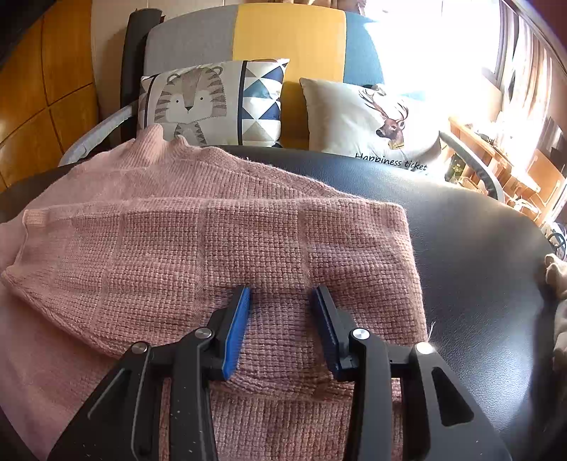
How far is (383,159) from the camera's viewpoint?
0.559m

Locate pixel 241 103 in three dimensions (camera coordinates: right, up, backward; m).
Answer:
(-0.107, 0.380, -0.534)

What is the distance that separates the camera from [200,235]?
0.437 feet

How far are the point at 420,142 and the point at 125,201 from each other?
74.7cm

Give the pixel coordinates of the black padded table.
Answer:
(471, 248)

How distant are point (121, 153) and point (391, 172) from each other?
14.42 inches

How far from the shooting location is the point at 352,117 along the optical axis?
0.521 meters

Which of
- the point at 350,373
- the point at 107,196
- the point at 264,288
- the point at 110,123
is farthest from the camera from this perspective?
the point at 110,123

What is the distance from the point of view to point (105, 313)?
9.3cm

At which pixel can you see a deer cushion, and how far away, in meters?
(372, 117), 0.518 meters

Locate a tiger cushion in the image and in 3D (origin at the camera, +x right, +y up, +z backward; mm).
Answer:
(212, 99), at (-195, 402, -527)

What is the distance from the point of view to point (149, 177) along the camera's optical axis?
188 mm

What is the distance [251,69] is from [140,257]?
24.86 inches

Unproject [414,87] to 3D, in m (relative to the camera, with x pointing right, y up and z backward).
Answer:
(0.519, 0.574, -0.568)

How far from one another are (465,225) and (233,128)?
0.600 m

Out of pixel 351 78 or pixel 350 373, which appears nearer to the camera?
pixel 350 373

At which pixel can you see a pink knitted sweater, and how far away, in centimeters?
(220,255), 12.8 centimeters

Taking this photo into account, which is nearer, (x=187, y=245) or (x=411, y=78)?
(x=187, y=245)

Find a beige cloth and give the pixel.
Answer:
[556,279]

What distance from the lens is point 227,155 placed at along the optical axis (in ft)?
0.688

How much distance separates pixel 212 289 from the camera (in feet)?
0.379

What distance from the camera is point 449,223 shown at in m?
0.202
